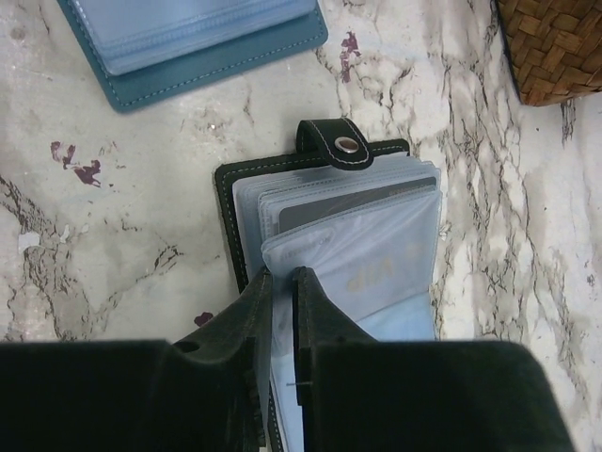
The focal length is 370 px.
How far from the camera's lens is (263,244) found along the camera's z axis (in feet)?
0.454

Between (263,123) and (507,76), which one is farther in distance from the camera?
(507,76)

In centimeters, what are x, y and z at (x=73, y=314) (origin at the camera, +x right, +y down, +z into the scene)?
(-9.3, 3.5, 14.8)

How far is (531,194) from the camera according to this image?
0.242m

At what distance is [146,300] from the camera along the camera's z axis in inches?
6.21

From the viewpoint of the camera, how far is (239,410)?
60 millimetres

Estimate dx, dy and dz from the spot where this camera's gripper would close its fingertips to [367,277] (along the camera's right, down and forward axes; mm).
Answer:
(35, 3, 19)

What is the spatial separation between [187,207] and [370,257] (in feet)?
0.274

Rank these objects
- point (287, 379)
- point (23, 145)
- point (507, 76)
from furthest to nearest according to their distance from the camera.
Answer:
point (507, 76), point (287, 379), point (23, 145)

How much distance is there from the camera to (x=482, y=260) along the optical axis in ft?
0.750

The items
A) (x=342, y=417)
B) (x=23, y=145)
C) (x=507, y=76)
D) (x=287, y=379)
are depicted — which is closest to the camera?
(x=342, y=417)

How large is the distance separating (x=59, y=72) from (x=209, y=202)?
0.075m

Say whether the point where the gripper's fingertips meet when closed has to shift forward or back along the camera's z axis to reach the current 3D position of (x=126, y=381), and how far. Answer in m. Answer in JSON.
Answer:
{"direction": "back", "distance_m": 0.117}

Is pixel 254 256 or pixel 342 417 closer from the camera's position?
pixel 342 417

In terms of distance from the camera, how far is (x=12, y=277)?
0.458 ft

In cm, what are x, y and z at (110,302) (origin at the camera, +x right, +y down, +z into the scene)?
(-8.1, 3.1, 15.3)

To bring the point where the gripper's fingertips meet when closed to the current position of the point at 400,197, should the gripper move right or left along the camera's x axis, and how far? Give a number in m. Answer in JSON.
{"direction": "right", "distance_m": 0.048}

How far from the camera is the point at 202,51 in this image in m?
0.154

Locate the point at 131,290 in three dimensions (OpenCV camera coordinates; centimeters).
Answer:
(-7.3, 2.6, 15.5)

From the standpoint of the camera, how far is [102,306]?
0.497ft

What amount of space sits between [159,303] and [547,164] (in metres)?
0.254

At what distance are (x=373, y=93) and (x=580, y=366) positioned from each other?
10.13 inches

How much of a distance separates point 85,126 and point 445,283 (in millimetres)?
200

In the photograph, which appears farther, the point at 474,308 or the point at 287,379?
the point at 474,308

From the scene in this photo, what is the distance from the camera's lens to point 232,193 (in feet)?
0.504

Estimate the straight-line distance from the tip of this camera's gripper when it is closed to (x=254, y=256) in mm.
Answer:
17

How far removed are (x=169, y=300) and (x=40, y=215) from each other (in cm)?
6.0
